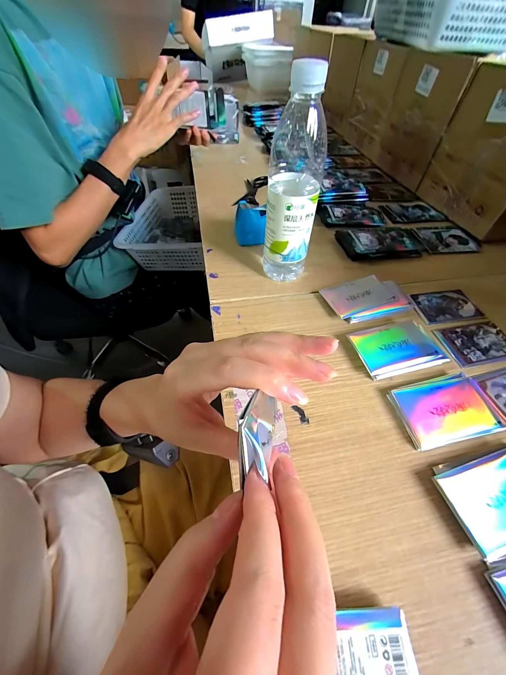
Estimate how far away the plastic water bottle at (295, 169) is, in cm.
32.8
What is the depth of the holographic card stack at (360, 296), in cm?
37.5
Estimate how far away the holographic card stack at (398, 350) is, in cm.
32.2
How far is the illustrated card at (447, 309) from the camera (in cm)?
37.6
